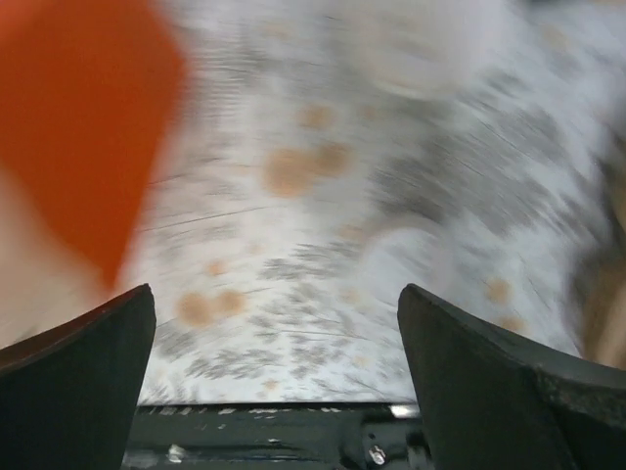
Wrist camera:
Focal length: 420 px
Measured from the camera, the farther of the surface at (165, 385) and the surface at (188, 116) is the surface at (165, 385).
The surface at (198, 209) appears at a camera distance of 15.8 inches.
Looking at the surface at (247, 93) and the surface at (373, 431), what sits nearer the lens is the surface at (247, 93).
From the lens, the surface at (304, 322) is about 16.4 inches away.
